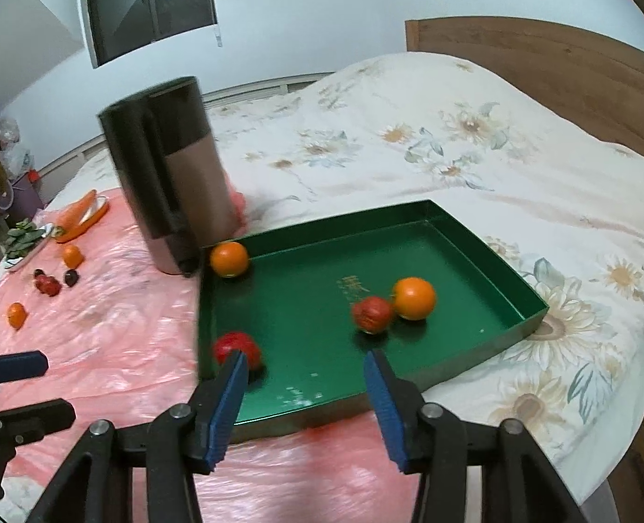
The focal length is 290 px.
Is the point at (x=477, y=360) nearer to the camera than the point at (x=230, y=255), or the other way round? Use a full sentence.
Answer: Between the point at (x=230, y=255) and the point at (x=477, y=360), the one that comes first in depth is the point at (x=477, y=360).
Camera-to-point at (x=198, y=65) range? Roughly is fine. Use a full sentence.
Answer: The distance between the lens and the point at (x=198, y=65) is 147 centimetres.
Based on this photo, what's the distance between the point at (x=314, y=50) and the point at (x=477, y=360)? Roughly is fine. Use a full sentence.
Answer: distance from the point at (x=314, y=50) to the point at (x=477, y=360) is roughly 212 centimetres
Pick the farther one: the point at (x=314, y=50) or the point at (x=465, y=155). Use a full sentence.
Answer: In this photo, of the point at (x=314, y=50) and the point at (x=465, y=155), the more distant one is the point at (x=314, y=50).
